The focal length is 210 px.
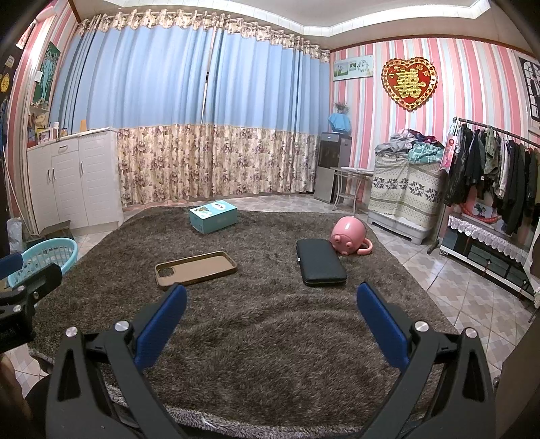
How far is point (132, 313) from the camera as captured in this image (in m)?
0.23

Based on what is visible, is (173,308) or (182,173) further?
(182,173)

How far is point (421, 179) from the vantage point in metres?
1.59

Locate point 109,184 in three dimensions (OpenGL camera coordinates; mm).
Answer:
(-1412, 327, -1405)

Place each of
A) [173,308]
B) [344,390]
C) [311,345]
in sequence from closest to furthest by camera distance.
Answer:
[173,308]
[344,390]
[311,345]

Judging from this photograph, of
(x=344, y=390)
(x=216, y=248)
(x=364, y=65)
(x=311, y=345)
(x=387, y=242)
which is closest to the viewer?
(x=344, y=390)

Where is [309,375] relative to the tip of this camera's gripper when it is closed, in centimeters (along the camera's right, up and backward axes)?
(4.2, -13.3, -5.3)

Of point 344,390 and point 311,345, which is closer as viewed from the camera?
point 344,390

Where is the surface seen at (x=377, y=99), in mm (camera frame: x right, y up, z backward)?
(1472, 1685, -2232)

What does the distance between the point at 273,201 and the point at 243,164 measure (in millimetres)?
630

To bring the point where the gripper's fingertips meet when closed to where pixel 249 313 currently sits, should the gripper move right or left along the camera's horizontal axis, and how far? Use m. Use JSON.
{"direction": "left", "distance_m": 0.030}

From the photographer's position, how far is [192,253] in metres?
0.42

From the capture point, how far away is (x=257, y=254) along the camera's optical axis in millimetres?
439

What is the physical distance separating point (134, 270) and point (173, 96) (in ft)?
7.62

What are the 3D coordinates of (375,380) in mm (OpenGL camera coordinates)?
(120, -181, -164)

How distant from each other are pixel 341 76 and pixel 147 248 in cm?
353.7

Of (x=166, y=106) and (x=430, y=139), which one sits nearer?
(x=430, y=139)

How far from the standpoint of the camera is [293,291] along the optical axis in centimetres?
33.0

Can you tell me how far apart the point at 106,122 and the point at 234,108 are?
1.55m

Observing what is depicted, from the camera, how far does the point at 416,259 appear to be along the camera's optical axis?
146.2 centimetres

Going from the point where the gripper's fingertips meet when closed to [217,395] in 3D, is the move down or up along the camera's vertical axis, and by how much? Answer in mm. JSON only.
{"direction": "down", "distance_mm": 135}

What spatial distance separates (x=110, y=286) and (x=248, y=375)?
28.2cm

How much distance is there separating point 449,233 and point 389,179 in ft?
2.82

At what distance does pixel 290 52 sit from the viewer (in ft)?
7.55

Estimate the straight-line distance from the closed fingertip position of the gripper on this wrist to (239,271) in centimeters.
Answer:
25.7

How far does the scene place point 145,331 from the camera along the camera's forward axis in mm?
61

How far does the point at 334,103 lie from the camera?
2731 millimetres
